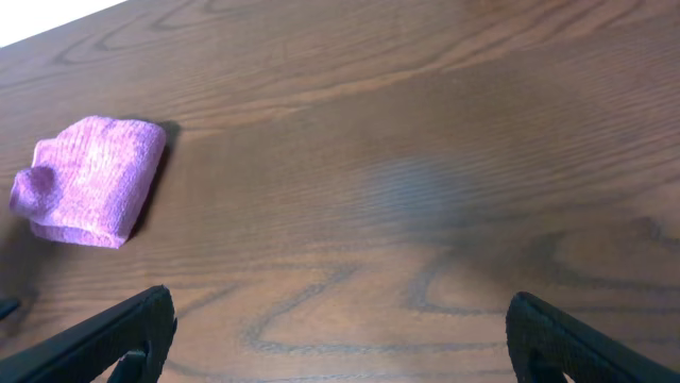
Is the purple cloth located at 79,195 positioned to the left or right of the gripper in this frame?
left
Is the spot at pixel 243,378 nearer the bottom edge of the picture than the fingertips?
yes
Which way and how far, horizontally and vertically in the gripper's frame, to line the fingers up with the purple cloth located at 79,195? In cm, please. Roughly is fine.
left by 28, down by 9
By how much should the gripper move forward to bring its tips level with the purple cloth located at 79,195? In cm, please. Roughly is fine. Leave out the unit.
26
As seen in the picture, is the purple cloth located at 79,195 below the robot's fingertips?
no
